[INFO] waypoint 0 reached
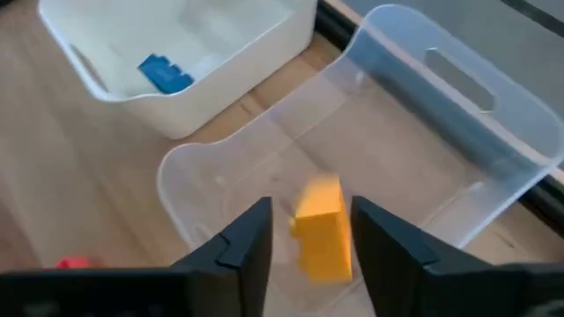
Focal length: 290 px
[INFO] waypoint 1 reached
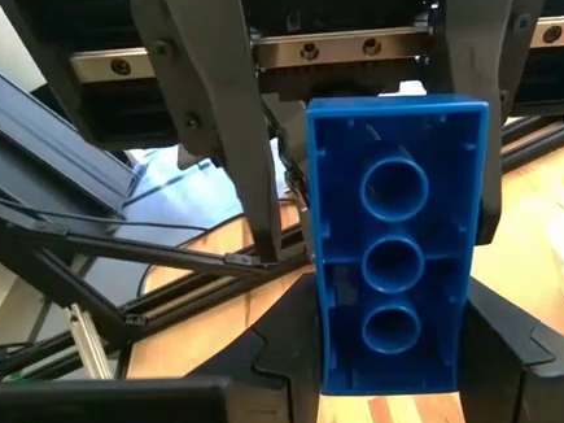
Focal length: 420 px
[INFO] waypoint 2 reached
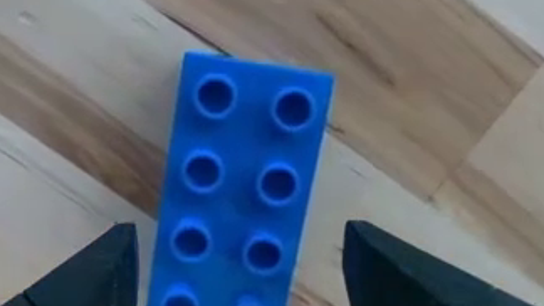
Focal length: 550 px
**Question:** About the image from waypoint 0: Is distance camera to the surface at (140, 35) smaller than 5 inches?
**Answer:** No.

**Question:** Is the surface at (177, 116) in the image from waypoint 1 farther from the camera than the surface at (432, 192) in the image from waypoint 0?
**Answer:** No.

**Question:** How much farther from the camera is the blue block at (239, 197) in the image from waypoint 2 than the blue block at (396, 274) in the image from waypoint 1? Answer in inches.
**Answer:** 1.2

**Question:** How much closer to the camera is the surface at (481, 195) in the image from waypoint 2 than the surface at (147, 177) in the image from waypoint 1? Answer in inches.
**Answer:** 127.1

